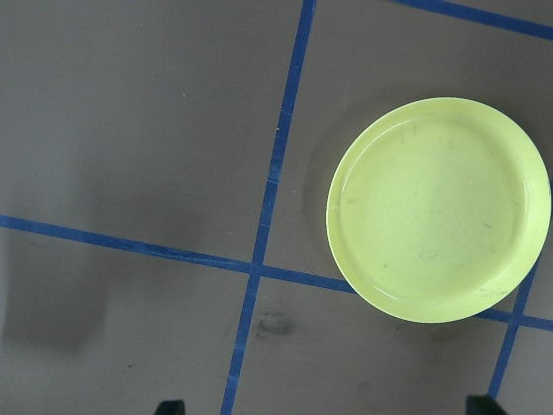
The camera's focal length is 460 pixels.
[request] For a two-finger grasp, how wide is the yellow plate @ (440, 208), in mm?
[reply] 187
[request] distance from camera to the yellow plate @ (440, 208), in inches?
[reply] 15.3
